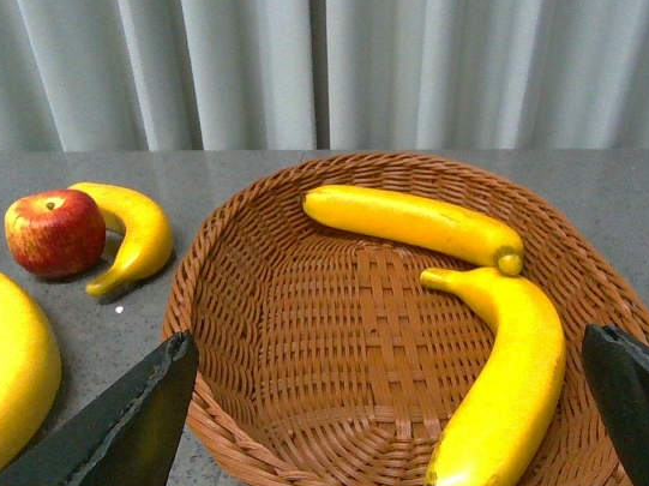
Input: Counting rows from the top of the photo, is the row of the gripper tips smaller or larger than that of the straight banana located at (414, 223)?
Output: Larger.
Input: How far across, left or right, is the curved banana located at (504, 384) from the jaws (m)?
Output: Right: 0.072 meters.
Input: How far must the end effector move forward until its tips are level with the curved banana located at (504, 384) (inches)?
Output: 3.4 inches.
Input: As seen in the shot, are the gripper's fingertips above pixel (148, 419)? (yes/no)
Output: Yes.
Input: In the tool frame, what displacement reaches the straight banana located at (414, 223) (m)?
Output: Right: 0.053 meters / down: 0.114 meters / forward: 0.257 meters.
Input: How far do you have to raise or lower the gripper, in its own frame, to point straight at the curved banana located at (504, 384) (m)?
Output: Down: 0.108 meters.
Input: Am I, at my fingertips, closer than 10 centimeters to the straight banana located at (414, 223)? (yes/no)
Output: No.
